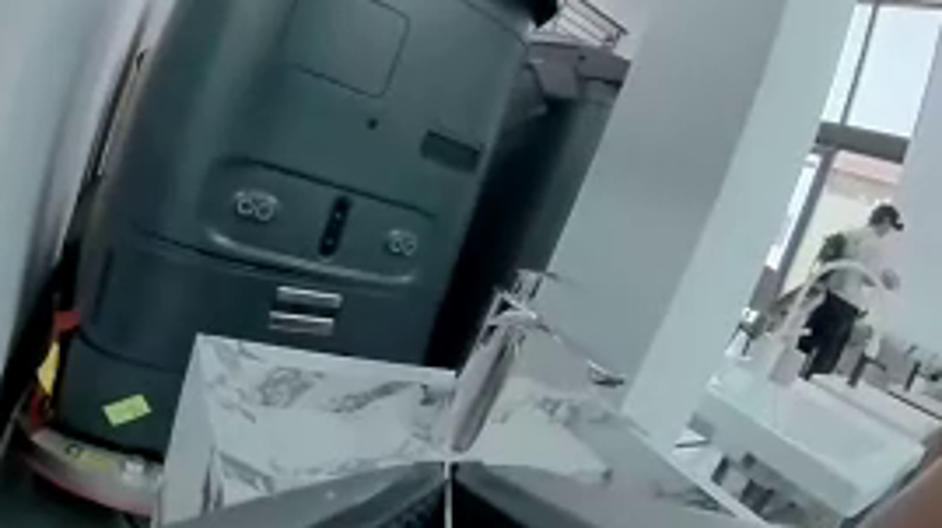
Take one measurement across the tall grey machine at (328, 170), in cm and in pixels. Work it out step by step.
Physical size ≈ 55.6 cm
Edge pixels: (123, 109), (479, 216)
Apparent size = sqrt((479 - 123)^2 + (216 - 109)^2) = 372 px
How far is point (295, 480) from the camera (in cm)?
32.4
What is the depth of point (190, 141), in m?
0.631
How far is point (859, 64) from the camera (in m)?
4.917
